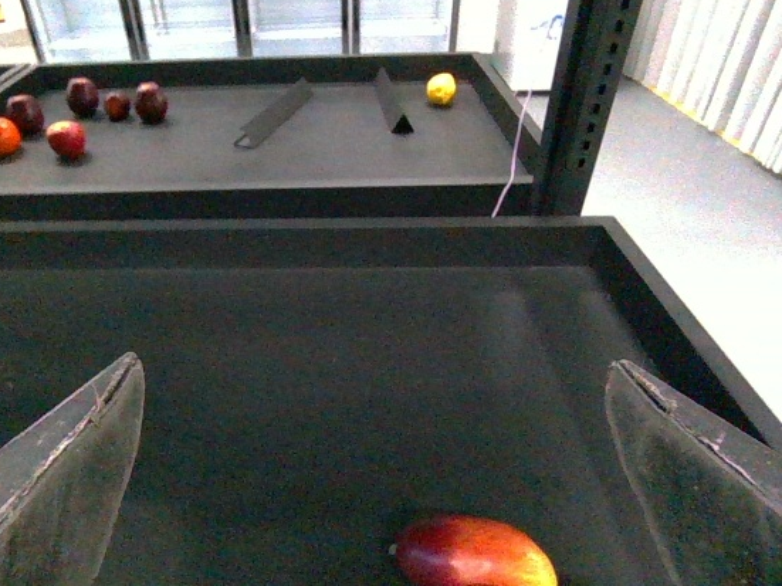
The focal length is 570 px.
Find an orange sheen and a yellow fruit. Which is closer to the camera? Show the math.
Orange sheen: at (473, 554), depth ≈ 44.3 cm
Yellow fruit: at (442, 88), depth ≈ 131.1 cm
Comparison: 44.3 < 131.1
Answer: orange sheen
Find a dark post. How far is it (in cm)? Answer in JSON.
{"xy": [591, 63], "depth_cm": 69.0}
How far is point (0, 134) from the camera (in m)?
1.163
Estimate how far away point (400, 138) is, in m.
1.179
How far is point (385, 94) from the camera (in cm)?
134.1
